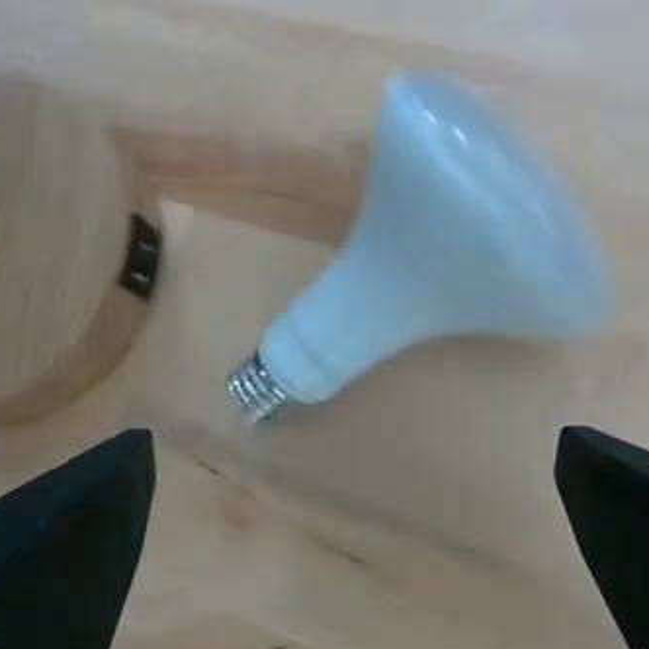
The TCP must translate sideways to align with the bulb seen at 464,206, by 2.6 centimeters right.
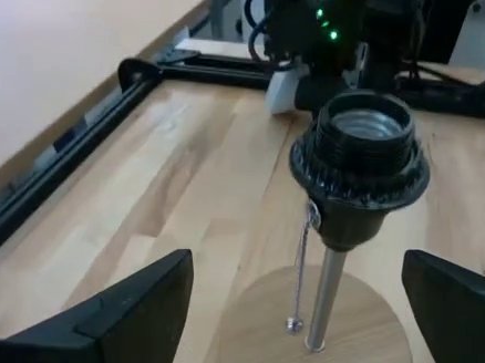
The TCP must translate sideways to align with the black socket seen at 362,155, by 2.1 centimeters right.
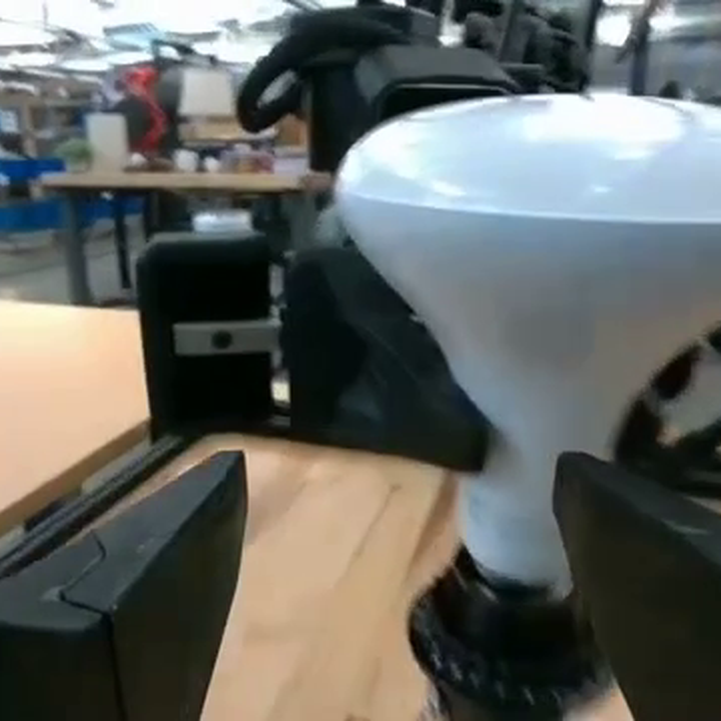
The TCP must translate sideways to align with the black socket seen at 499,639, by 2.9 centimeters right.
